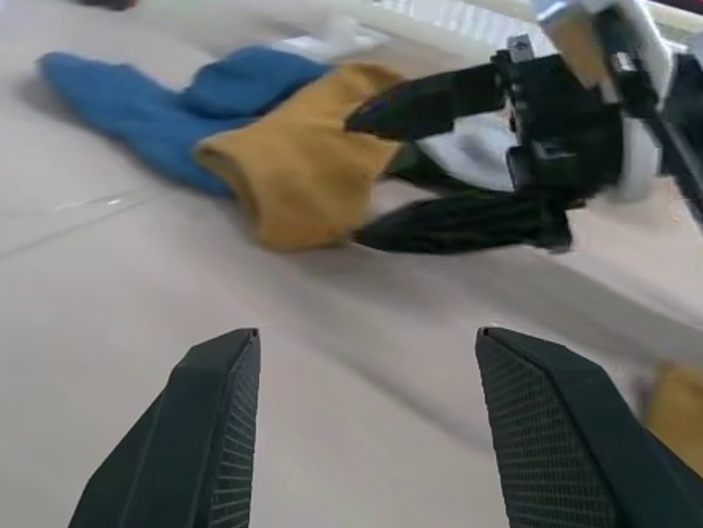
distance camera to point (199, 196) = 30.4cm
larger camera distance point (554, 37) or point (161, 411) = point (554, 37)
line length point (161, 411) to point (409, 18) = 43.7cm
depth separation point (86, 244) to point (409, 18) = 20.8cm
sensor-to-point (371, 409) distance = 20.8cm
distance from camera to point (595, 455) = 6.5cm
